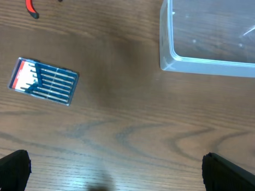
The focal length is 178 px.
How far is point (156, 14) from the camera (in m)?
0.43
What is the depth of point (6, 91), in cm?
36.6
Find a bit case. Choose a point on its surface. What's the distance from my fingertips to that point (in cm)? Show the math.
Where the fingertips would meet: pixel (115, 161), depth: about 9.5 cm
Bit case: pixel (44, 82), depth: about 37.3 cm
Forward = object depth - fingertip depth = 37.3 - 9.5 = 27.8 cm
Right of the fingertips: about -15.3 cm
Down from the fingertips: about -6.8 cm
Distance = sqrt(forward^2 + right^2 + down^2) = sqrt(27.8^2 + (-15.3)^2 + (-6.8)^2) = 32.5 cm
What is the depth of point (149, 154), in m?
0.37
